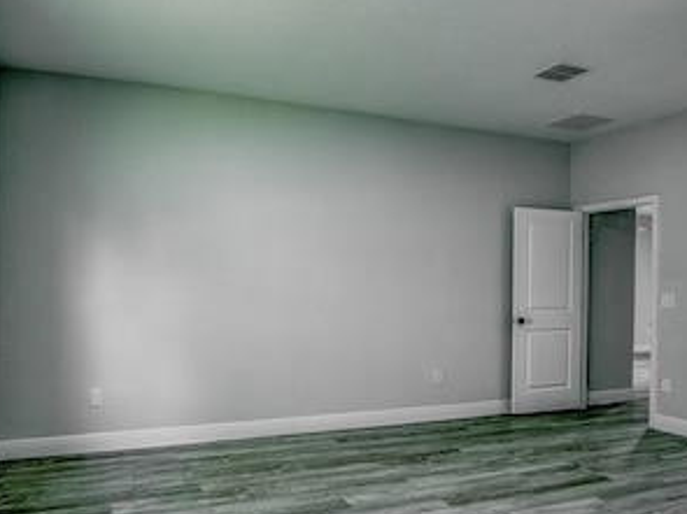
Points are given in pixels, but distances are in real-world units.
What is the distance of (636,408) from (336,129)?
400 centimetres

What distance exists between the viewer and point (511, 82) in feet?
13.7

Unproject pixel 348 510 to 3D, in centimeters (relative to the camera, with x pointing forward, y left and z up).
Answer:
(286, -1, -137)

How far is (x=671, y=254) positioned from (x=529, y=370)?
154cm

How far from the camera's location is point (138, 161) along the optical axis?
3.93m

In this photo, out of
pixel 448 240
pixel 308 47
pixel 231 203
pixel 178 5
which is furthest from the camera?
pixel 448 240

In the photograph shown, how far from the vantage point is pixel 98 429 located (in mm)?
3698

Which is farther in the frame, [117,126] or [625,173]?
[625,173]

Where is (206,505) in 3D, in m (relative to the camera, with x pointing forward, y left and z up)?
(2.83, 0.77, -1.36)

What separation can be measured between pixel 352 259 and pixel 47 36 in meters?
2.72

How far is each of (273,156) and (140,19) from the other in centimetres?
158

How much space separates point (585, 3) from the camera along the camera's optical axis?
3.07 metres

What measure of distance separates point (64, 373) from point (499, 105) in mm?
3938

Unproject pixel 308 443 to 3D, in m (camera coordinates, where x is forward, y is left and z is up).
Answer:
(4.09, 0.30, -1.44)

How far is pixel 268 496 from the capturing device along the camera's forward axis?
3004 millimetres

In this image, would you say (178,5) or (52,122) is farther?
(52,122)

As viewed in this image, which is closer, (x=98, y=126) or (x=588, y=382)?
(x=98, y=126)

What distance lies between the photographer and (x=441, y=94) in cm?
439

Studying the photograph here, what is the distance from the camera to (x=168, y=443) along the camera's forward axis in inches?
153

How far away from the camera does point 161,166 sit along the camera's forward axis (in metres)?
4.00

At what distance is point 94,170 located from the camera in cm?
380

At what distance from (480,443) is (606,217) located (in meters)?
3.05

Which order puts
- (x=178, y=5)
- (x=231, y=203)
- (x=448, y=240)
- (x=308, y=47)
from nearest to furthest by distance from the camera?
(x=178, y=5)
(x=308, y=47)
(x=231, y=203)
(x=448, y=240)
